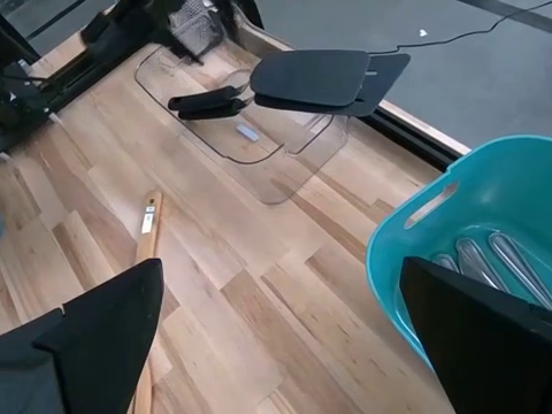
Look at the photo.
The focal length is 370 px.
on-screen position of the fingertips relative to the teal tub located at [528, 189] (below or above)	below
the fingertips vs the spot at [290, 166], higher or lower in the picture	lower
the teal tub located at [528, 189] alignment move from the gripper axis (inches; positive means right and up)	(9.0, -1.7)
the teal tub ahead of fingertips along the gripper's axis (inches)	8.3
